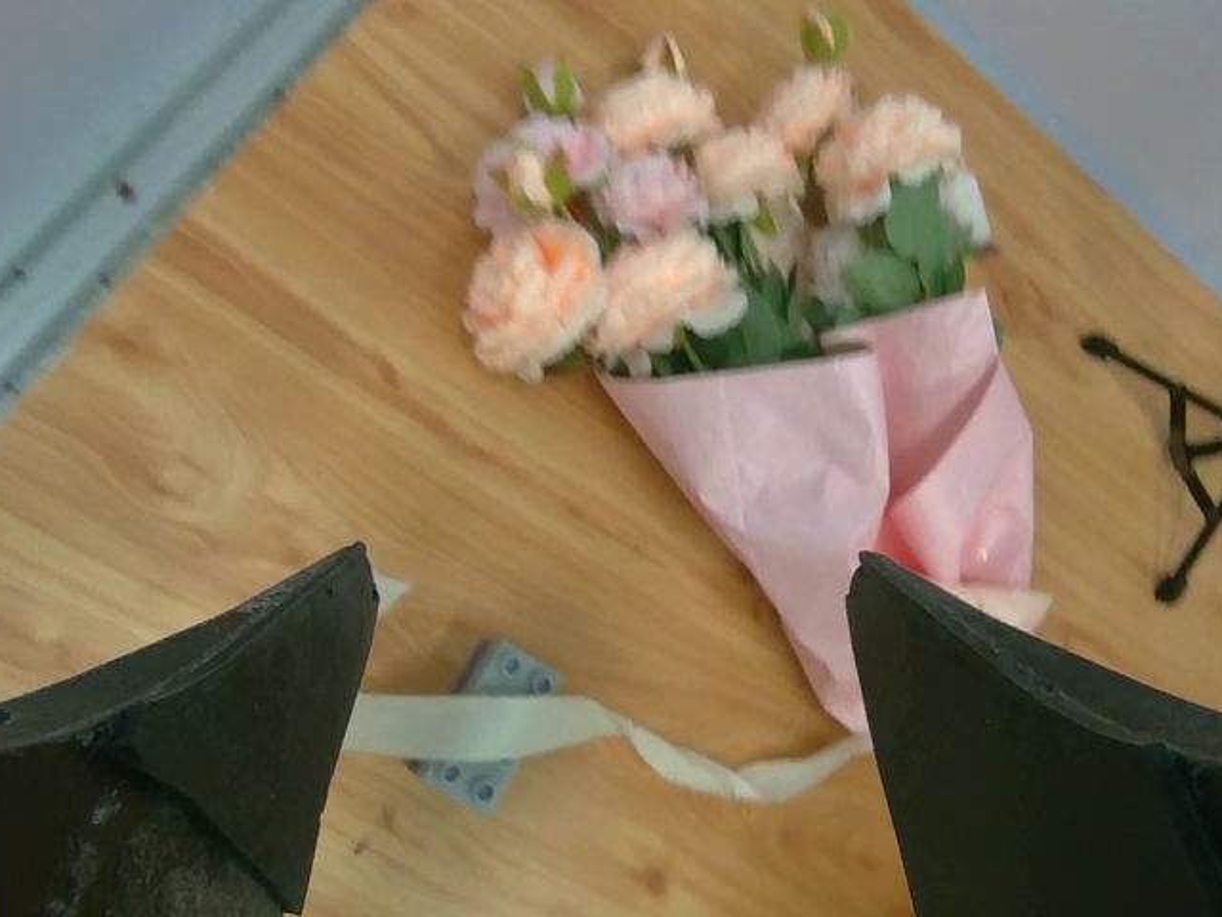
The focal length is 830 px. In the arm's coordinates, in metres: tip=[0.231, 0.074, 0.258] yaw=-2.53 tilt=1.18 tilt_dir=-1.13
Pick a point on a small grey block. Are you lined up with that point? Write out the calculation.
Small grey block: at (505, 673)
Spot straight below the gripper: (408, 631)
Gap right in the image ≈ 0.035 m
Gap up in the image ≈ -0.018 m
Image right, in the arm's axes = (cos(yaw), sin(yaw)) = (cos(-2.53), sin(-2.53)) = (-0.819, -0.574)
Image up, in the arm's axes = (-sin(yaw), cos(yaw)) = (0.574, -0.819)
Move = gap right · image right + gap up · image up = 0.035 · (-0.819, -0.574) + (-0.018) · (0.574, -0.819) = (-0.039, -0.005) m
New position = tip + move = (0.231, 0.074) + (-0.039, -0.005) = (0.192, 0.069) m
Distance to move = √((-0.039)² + (-0.005)²) = 0.039 m
Lined up (within 0.02 m)? 0.039 ≥ 0.02, so no
